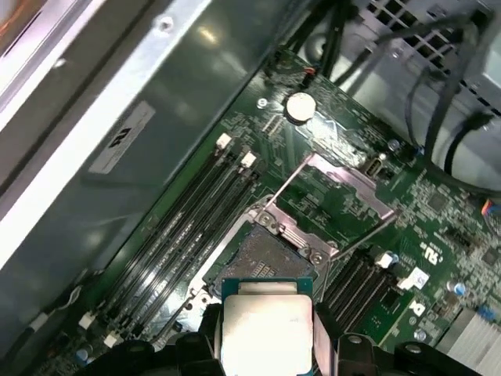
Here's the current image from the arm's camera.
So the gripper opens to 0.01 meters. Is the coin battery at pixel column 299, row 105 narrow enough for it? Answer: no
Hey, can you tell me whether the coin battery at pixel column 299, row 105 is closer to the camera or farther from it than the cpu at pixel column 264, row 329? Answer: farther
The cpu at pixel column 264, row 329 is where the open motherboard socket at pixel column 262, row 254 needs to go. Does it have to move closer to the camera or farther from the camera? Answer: closer
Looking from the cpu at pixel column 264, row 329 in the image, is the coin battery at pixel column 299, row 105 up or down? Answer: up
